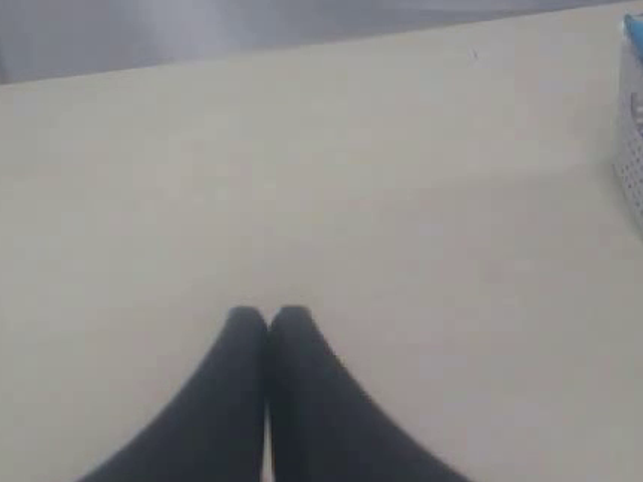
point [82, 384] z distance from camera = 372 mm
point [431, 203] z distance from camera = 473 mm
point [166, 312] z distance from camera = 409 mm
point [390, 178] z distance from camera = 499 mm
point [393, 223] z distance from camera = 459 mm
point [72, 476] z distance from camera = 330 mm
